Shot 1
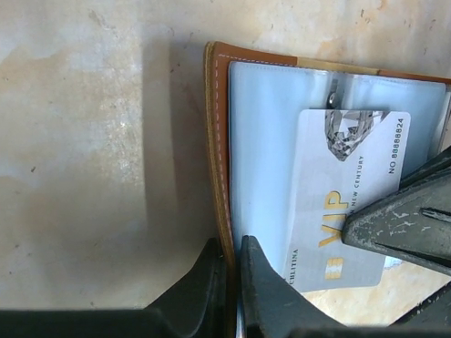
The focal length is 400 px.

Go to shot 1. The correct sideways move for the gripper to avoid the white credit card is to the left.
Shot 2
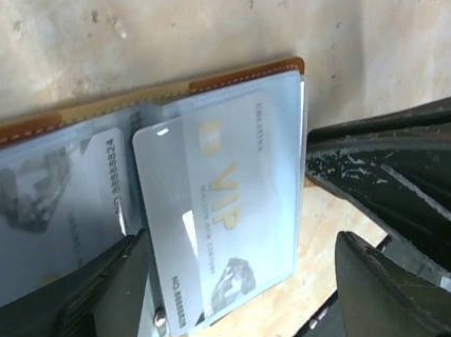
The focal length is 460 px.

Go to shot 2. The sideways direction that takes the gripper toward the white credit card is left.
